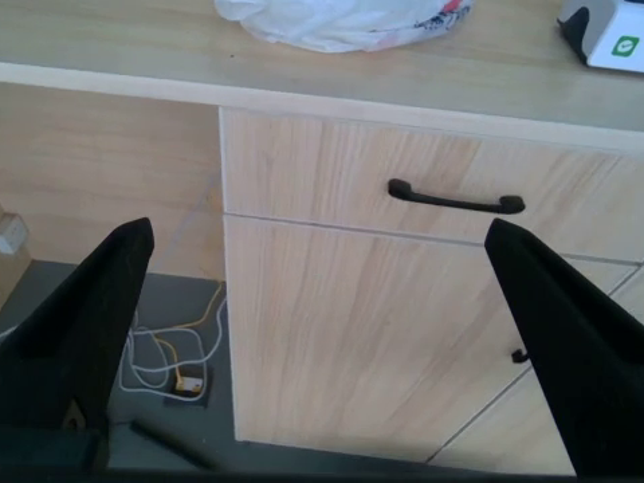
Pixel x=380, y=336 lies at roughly 65.1 centimetres from the camera.
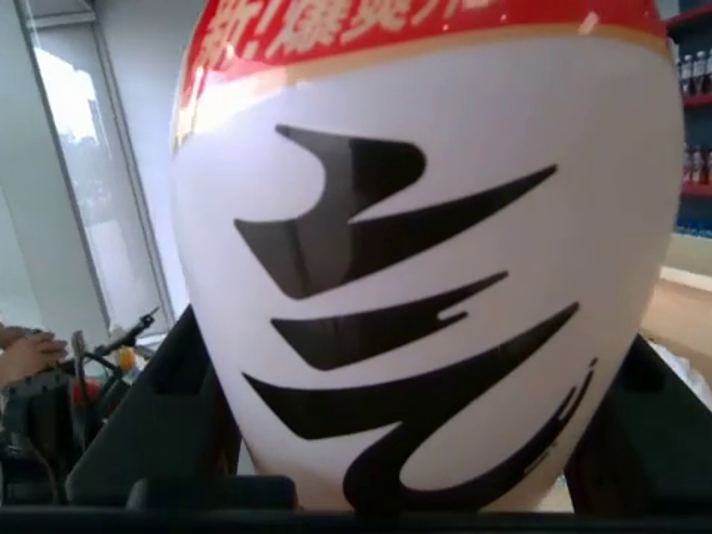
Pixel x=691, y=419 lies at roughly 7.5 centimetres from the camera.
